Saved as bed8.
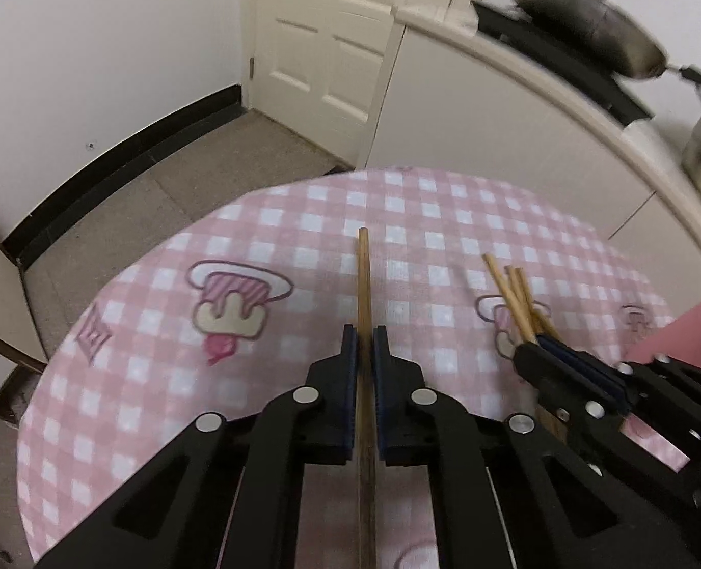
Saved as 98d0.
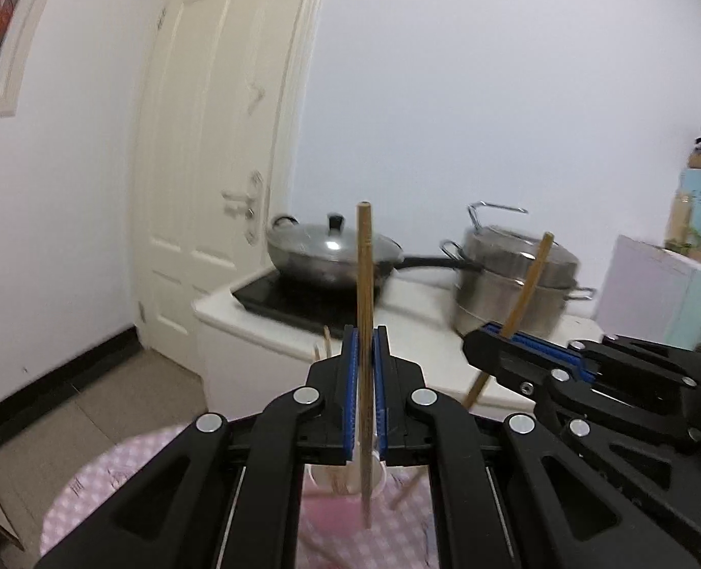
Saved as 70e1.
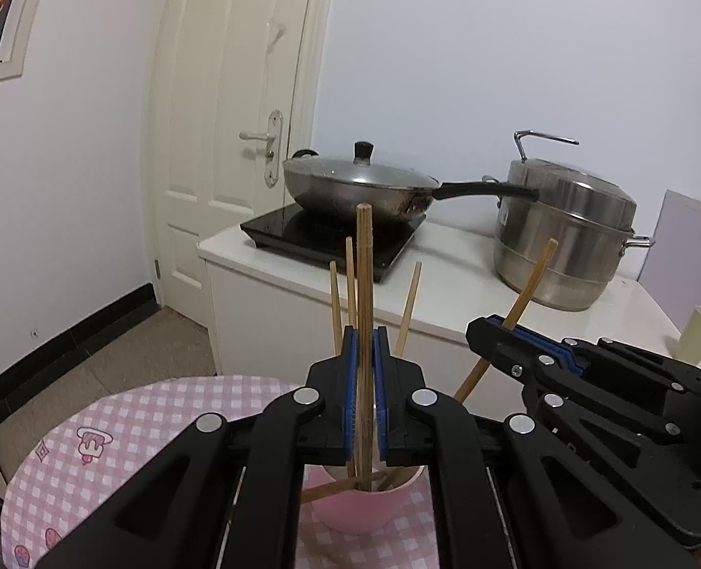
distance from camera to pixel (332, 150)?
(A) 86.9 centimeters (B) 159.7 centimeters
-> A
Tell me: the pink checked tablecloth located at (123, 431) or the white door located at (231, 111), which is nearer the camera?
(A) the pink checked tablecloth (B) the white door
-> A
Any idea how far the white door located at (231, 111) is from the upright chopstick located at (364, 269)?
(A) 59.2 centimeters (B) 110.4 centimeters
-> B
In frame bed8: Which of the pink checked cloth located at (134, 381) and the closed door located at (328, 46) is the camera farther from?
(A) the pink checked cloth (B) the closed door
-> B
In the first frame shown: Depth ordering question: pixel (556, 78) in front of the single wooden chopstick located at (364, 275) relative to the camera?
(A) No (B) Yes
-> A
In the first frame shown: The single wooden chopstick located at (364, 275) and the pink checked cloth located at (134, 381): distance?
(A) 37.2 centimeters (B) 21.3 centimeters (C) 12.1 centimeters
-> C
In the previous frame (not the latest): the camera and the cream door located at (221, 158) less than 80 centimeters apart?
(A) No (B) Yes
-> A
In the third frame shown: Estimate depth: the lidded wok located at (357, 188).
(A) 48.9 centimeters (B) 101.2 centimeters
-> A
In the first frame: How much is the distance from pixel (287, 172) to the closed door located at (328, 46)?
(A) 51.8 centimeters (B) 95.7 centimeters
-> A
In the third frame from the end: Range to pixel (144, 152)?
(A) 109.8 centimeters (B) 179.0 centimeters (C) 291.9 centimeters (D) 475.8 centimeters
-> A
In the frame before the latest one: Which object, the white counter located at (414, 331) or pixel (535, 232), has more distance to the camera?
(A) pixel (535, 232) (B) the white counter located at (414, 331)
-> A
